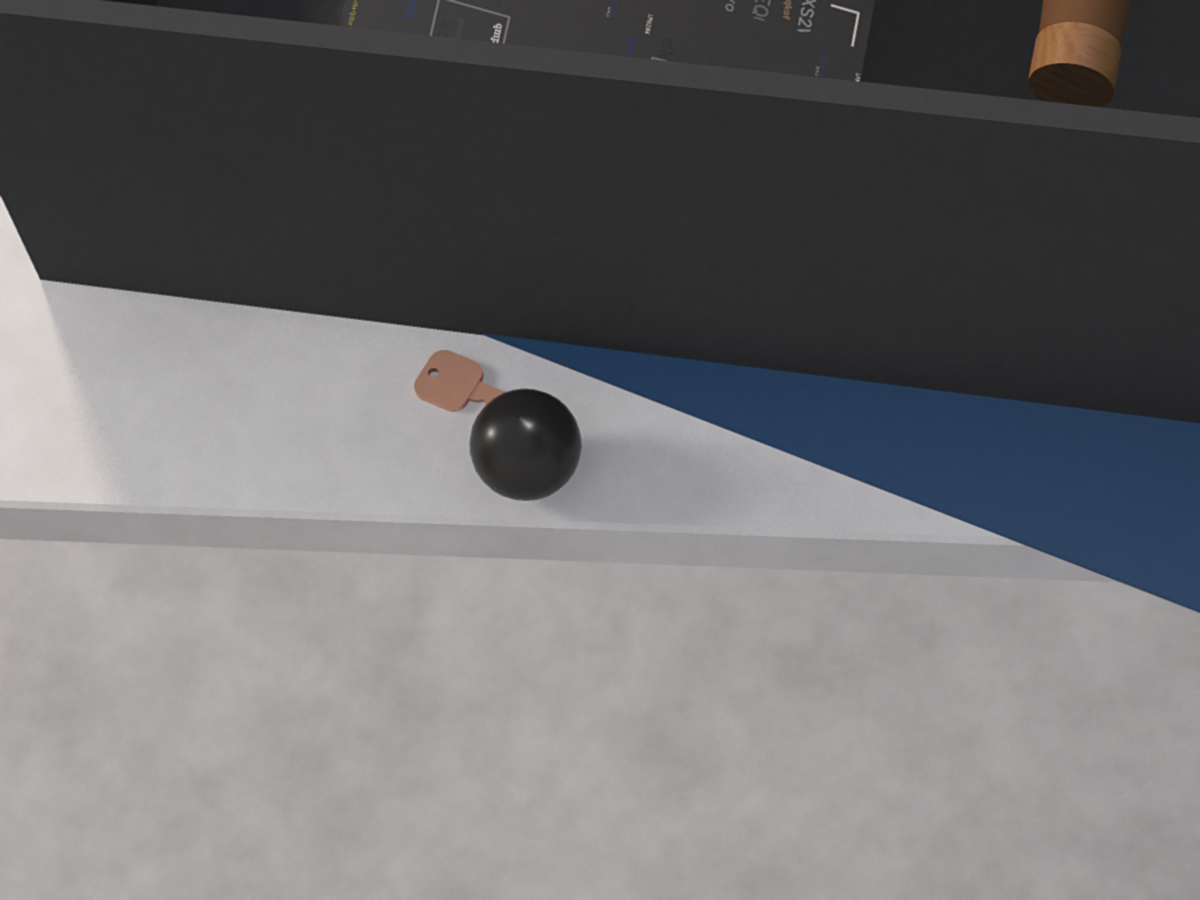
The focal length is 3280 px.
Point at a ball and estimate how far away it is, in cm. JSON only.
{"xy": [525, 444], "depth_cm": 114.2}
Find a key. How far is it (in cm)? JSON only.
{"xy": [453, 382], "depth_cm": 119.9}
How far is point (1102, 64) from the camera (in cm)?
113.1
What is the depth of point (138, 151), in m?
1.151
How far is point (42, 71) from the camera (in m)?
1.120
